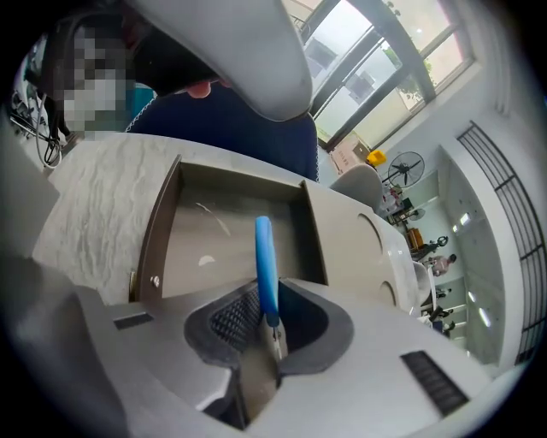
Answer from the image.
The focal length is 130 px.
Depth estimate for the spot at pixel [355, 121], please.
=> It's roughly 1828 mm from the lens.
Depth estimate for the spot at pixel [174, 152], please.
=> It's roughly 137 mm from the lens.
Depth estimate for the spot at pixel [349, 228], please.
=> It's roughly 145 mm from the lens.
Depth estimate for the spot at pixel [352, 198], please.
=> It's roughly 459 mm from the lens.
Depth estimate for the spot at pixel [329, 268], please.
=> It's roughly 102 mm from the lens.
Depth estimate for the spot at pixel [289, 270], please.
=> It's roughly 135 mm from the lens.
